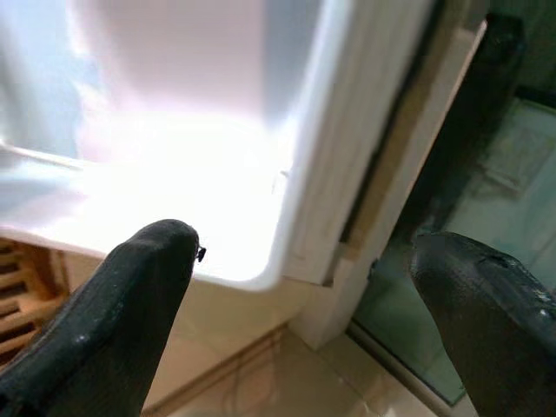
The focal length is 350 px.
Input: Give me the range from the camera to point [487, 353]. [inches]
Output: 2.8 inches
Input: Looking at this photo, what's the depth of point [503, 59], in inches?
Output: 36.0 inches
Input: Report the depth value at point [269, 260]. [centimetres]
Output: 21.1 centimetres
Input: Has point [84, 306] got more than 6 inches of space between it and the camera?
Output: nope
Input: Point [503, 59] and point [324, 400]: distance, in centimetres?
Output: 98.2 centimetres
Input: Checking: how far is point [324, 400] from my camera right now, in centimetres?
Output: 85.2 centimetres
